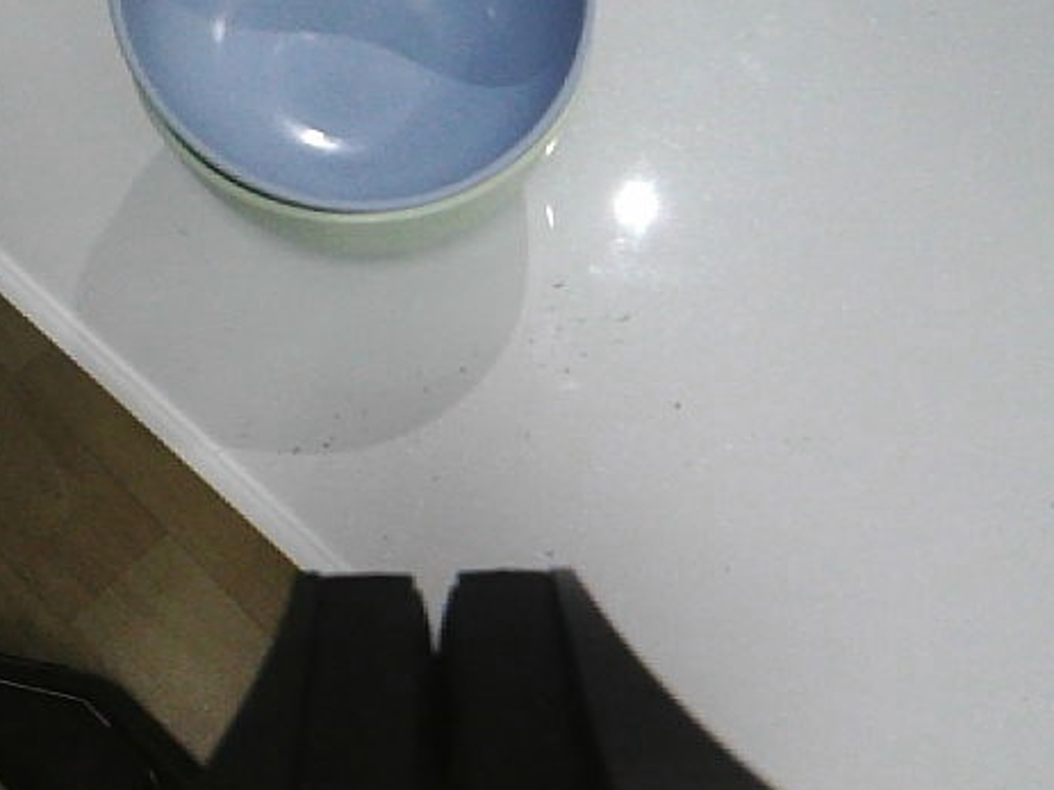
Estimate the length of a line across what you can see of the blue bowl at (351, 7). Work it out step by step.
Actual span ≈ 13.2 cm
Edges: (114, 28), (583, 28)
Apparent span = 583 − 114 = 469 px
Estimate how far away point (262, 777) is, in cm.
8.2
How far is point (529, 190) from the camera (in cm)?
37.4
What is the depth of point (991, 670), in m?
0.312
